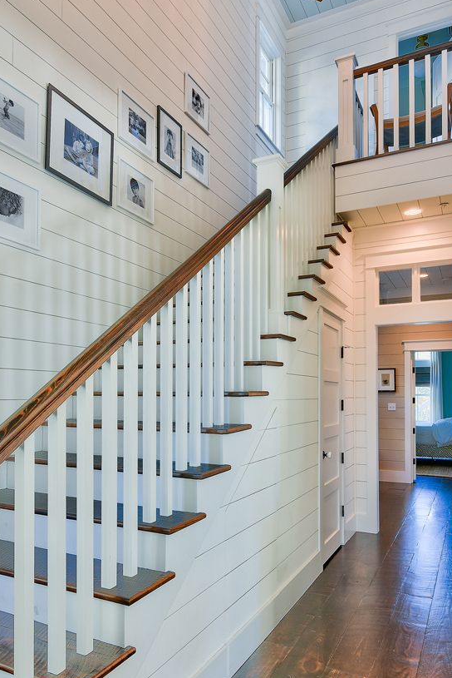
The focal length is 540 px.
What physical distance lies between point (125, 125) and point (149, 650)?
2898 millimetres

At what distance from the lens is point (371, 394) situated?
542cm

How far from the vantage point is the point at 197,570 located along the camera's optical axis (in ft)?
7.20

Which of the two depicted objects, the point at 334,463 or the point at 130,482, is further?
the point at 334,463

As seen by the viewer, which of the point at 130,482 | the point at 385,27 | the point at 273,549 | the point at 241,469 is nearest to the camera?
the point at 130,482

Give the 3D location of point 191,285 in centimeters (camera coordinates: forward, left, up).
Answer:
(234, 15, 23)

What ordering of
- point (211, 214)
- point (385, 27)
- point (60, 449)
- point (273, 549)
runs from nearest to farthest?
1. point (60, 449)
2. point (273, 549)
3. point (211, 214)
4. point (385, 27)

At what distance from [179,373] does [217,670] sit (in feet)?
4.43

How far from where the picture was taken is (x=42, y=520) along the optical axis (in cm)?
217

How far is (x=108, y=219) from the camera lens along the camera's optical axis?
322 centimetres

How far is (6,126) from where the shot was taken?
8.15 feet

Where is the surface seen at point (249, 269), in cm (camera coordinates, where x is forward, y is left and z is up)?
(288, -12, 37)

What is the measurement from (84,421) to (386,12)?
653 centimetres

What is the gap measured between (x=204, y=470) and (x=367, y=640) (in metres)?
1.58

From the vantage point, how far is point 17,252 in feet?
8.39

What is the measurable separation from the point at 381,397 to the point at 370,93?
4.82 metres

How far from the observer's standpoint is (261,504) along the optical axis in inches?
114

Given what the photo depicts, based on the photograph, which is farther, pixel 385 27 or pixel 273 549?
pixel 385 27

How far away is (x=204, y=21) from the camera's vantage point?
15.0 ft

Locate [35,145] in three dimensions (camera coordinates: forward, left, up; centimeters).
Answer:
(265, 95, 96)

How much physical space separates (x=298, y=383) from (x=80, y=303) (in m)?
1.50

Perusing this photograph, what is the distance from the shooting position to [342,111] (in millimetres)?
4874

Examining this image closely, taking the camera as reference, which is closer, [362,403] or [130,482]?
[130,482]
